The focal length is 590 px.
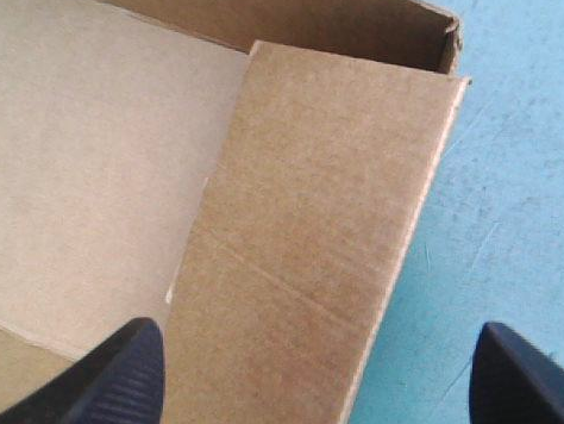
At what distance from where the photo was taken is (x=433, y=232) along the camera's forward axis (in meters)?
0.289

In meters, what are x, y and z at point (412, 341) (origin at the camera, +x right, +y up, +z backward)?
(0.065, -0.064, -0.290)

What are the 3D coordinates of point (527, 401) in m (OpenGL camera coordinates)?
(0.039, -0.030, -0.093)

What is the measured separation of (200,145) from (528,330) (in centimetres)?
18.7

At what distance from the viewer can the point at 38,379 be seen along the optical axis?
28.4 centimetres

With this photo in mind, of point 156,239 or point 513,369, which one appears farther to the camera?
point 156,239

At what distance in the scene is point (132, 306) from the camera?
0.305m

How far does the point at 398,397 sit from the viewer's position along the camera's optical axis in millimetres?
290

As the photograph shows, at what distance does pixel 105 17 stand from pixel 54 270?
0.135 meters

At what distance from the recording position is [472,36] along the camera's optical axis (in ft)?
0.945

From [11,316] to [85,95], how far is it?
12.0 cm

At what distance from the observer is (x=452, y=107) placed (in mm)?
158

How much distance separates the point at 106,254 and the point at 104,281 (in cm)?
1.4

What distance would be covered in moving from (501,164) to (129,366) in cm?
23.2

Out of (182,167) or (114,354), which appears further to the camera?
(182,167)

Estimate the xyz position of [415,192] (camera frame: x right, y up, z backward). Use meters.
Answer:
(0.037, 0.005, -0.160)

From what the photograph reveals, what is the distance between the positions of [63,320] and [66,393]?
0.775 ft

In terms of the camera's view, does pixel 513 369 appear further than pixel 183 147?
No

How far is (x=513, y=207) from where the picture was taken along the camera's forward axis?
0.284 metres

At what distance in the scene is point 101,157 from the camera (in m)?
0.312

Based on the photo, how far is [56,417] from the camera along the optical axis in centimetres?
8.3
